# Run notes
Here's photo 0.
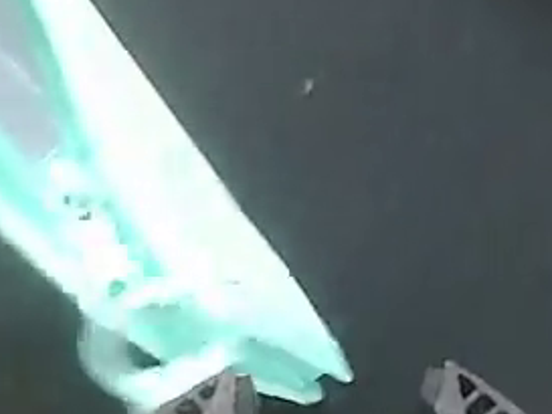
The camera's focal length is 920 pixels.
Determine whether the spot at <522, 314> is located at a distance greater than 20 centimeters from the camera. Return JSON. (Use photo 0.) {"result": true}
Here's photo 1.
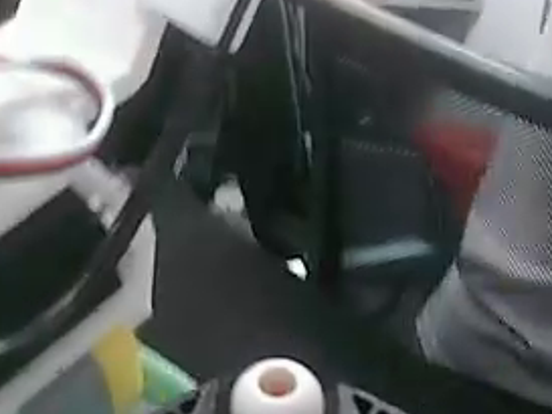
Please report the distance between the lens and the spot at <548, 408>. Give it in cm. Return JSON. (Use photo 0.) {"result_cm": 37.6}
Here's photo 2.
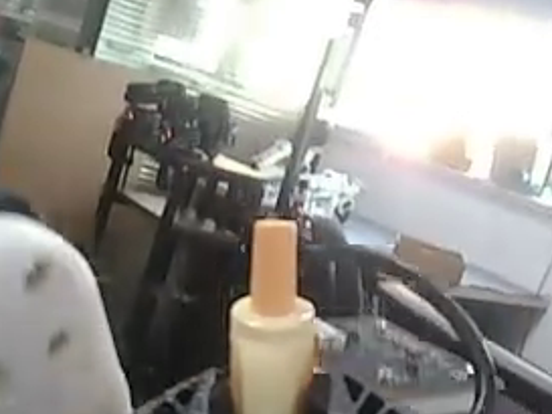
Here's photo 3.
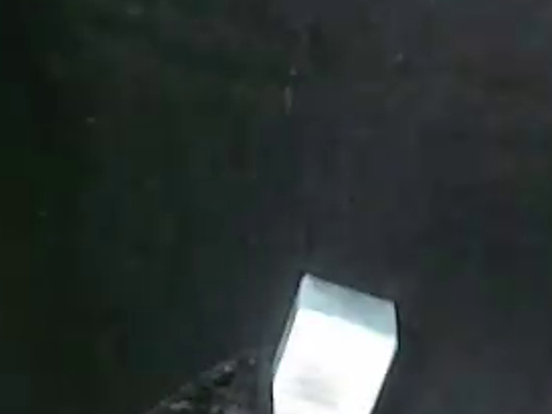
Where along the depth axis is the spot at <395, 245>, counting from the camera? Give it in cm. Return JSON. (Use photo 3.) {"result_cm": 14.9}
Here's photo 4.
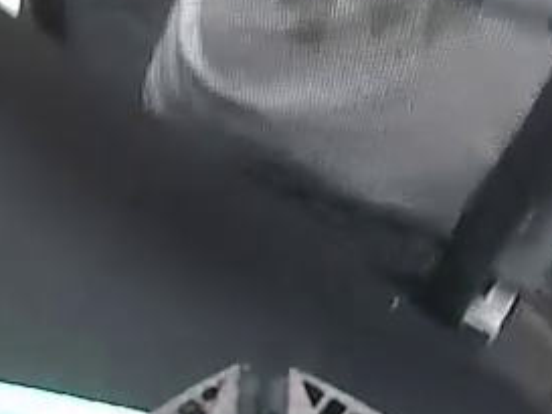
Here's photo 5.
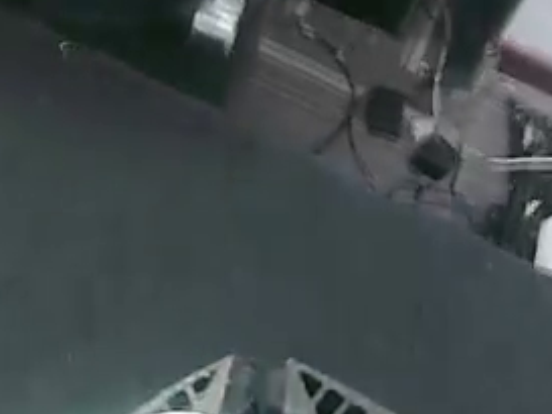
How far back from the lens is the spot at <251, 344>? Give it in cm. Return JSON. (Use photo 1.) {"result_cm": 56.7}
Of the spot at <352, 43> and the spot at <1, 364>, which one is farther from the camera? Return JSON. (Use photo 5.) {"result": "spot at <352, 43>"}
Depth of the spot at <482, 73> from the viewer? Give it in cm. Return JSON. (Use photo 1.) {"result_cm": 57.3}
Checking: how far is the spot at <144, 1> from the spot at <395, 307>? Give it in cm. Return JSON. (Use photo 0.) {"result_cm": 17.2}
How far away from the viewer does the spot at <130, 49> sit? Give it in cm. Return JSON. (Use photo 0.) {"result_cm": 39.8}
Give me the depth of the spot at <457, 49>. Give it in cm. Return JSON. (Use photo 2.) {"result_cm": 274.6}
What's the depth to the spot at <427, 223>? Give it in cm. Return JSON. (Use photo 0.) {"result_cm": 40.0}
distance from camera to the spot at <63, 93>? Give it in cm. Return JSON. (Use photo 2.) {"result_cm": 259.2}
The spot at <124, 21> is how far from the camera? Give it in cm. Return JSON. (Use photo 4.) {"result_cm": 67.4}
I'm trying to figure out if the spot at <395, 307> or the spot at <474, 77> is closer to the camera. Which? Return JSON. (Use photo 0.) {"result": "spot at <395, 307>"}
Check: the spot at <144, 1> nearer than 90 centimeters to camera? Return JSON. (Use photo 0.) {"result": true}
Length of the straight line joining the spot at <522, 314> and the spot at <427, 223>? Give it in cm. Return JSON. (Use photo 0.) {"result_cm": 5.8}
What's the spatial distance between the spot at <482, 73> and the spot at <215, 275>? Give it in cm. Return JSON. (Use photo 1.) {"result_cm": 22.5}
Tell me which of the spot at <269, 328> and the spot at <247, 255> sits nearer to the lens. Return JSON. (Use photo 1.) {"result": "spot at <269, 328>"}
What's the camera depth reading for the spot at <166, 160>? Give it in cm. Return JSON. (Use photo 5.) {"result_cm": 44.0}
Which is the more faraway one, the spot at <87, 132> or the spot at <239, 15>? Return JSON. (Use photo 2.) {"result": "spot at <239, 15>"}
